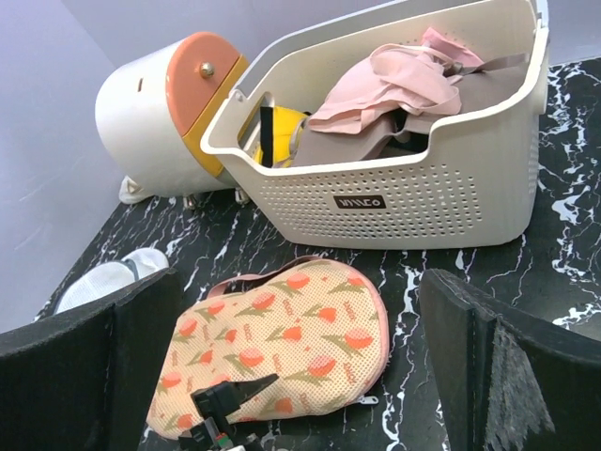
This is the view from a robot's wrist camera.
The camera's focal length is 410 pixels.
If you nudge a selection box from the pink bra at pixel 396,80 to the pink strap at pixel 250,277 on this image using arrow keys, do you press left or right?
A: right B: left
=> B
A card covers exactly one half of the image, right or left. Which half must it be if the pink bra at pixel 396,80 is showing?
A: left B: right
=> A
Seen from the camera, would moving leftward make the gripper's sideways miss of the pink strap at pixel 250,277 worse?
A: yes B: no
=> B
